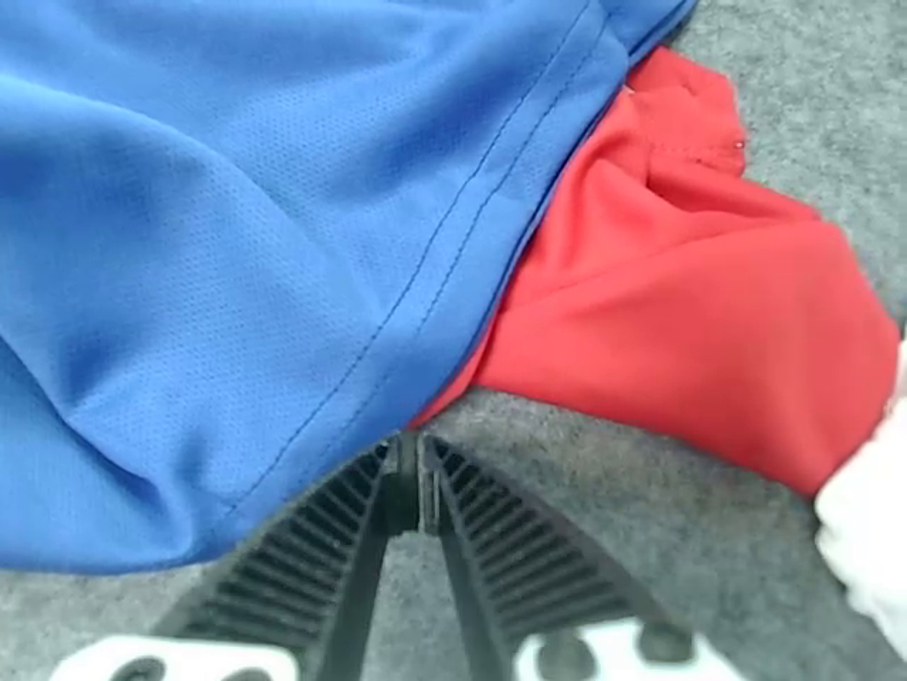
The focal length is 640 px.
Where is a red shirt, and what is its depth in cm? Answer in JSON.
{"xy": [680, 327], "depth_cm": 13.7}
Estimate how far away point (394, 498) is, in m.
0.116
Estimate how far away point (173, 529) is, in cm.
12.9
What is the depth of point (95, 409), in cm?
13.3
